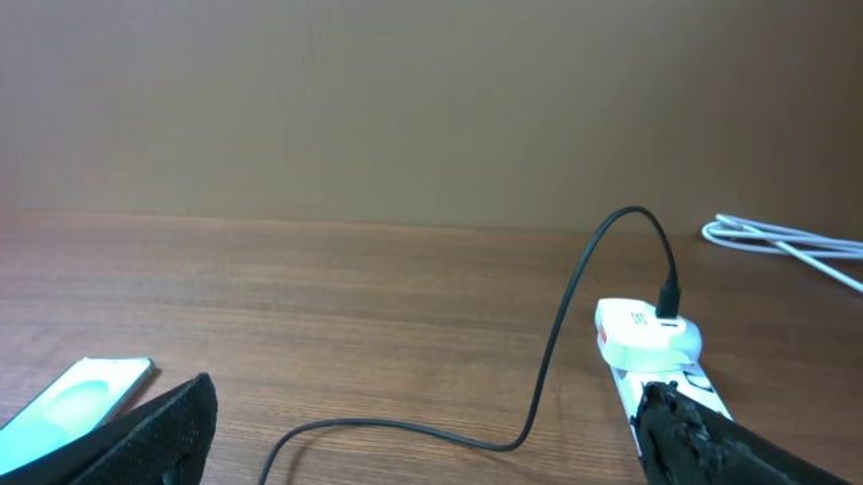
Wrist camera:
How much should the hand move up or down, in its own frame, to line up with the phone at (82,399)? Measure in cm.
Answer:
Move the gripper 17.5 centimetres down.
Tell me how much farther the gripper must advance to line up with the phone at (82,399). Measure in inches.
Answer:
Around 6.9 inches to go.
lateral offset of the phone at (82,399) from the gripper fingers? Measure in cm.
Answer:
26.3 centimetres left, roughly.
